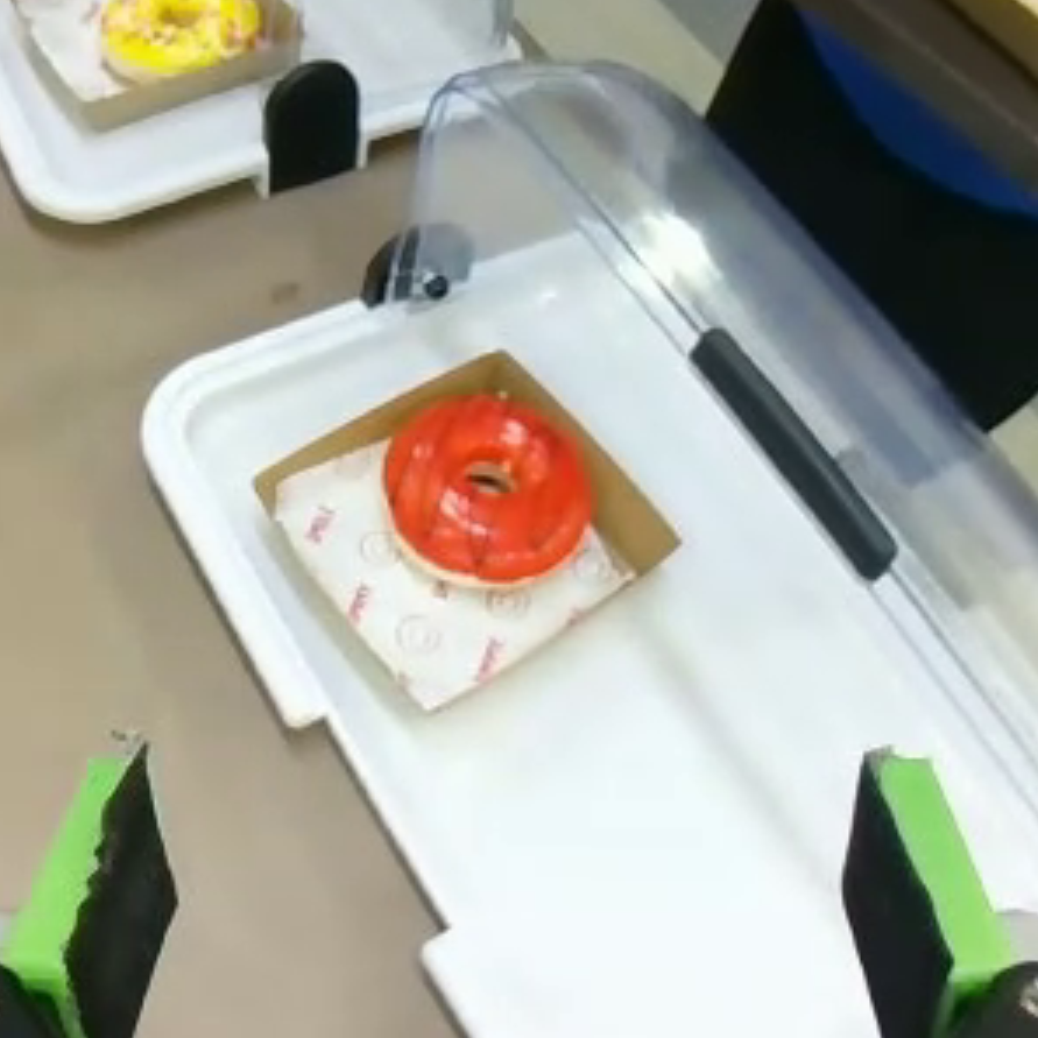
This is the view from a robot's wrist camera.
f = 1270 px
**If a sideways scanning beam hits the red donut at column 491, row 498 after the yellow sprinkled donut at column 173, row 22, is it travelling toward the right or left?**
right

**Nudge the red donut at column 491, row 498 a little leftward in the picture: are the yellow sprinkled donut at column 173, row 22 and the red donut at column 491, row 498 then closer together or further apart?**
closer together

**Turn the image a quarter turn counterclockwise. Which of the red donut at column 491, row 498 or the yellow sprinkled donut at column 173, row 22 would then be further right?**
the red donut

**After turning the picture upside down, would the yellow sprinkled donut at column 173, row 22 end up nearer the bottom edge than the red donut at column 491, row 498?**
yes

